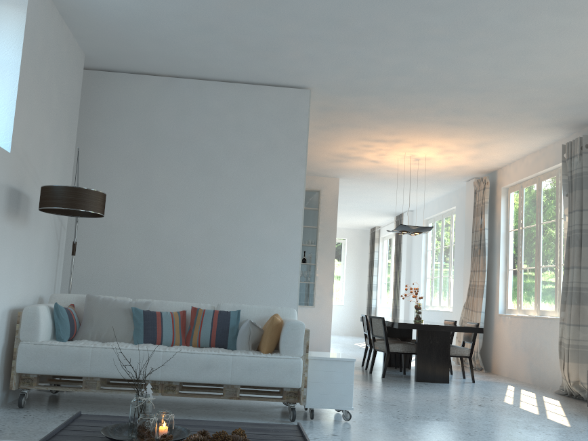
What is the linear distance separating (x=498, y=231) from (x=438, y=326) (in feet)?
9.31

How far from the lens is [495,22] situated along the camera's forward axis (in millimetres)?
4893

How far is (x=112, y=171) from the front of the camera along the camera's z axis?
20.5 feet

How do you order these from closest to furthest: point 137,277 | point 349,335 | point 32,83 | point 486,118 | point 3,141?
point 3,141, point 32,83, point 137,277, point 486,118, point 349,335

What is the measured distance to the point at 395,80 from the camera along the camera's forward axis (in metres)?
6.23

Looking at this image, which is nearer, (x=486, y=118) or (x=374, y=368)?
(x=486, y=118)

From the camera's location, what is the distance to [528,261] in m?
8.78

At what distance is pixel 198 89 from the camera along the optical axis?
6440 mm

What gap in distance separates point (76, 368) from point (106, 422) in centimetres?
128

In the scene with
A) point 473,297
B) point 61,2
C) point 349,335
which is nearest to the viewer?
point 61,2

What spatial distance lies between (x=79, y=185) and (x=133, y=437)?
3905 mm

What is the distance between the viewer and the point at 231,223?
20.6 feet

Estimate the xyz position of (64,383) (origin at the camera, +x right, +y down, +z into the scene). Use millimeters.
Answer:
(-1830, 1299, 4712)

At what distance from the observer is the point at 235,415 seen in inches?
182

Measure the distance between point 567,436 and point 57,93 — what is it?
16.6ft

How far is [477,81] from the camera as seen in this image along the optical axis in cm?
615

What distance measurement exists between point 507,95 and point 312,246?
522 centimetres

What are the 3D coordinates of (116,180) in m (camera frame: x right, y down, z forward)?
(-1.85, -0.42, 6.23)

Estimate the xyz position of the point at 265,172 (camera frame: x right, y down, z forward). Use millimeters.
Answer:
(-308, -511, 6398)

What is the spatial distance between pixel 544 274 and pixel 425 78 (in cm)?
373

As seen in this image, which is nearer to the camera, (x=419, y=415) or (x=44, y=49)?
(x=44, y=49)

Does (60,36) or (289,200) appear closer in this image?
(60,36)

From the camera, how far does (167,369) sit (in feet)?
14.5
